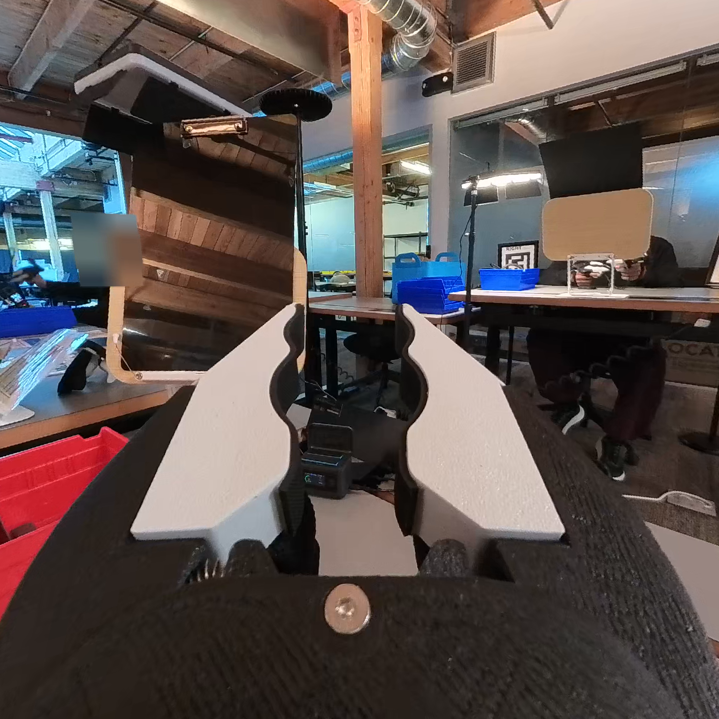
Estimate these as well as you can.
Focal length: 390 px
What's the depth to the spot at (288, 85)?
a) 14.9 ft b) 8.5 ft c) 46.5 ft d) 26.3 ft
a
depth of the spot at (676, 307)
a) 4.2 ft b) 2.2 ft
a
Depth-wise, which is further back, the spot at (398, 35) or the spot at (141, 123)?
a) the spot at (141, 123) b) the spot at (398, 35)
b
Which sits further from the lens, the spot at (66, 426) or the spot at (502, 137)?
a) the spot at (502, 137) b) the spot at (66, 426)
a
